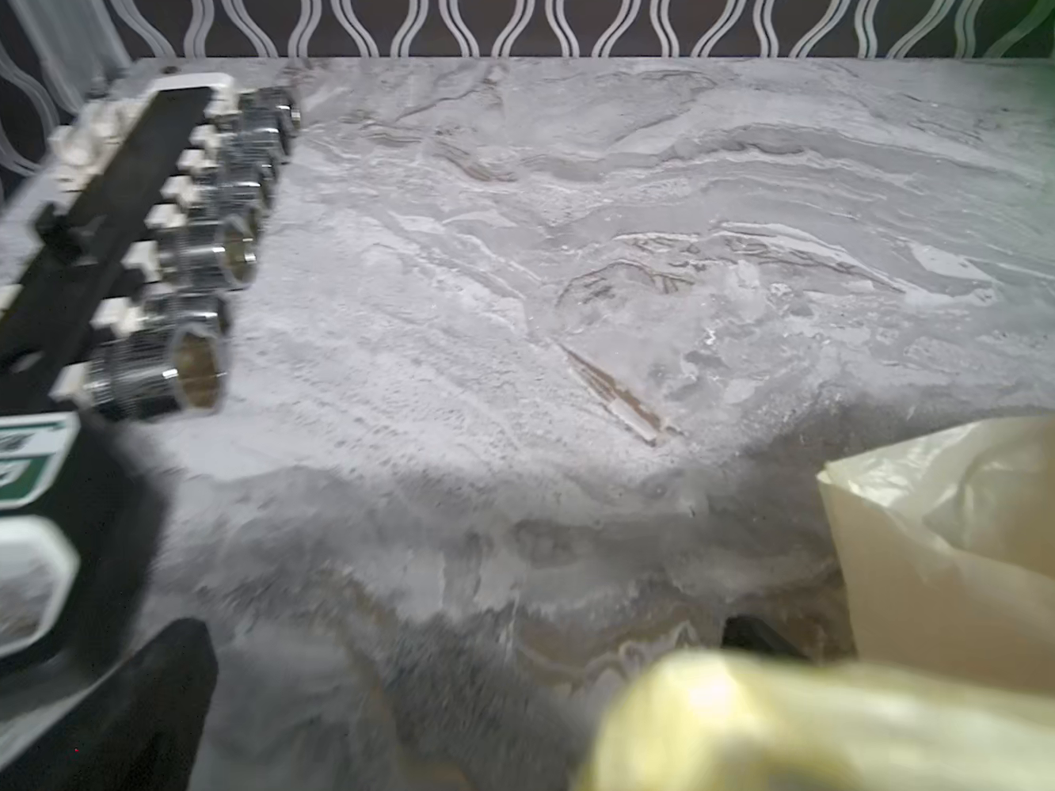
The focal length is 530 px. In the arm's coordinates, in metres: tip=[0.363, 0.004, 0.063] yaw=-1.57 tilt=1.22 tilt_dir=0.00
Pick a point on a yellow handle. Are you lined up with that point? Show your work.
Yellow handle: pixel (916, 747)
Spot straight below the gripper: (471, 724)
Error right in the picture ≈ 0.053 m
Error up in the picture ≈ -0.017 m
Picture right, in the arm's axes = (cos(yaw), sin(yaw)) = (cos(-1.57), sin(-1.57)) = (0.001, -1.000)
Picture up, in the arm's axes = (-sin(yaw), cos(yaw)) = (1.000, 0.001)
Move = error right × picture right + error up × picture up = 0.053 × (0.001, -1.000) + (-0.017) × (1.000, 0.001) = (-0.017, -0.053) m
Target = tip + move = (0.363, 0.004) + (-0.017, -0.053) = (0.346, -0.049) m
Length of the move = √((-0.017)² + (-0.053)²) = 0.056 m
Lined up (within 0.02 m)? 0.056 ≥ 0.02, so no
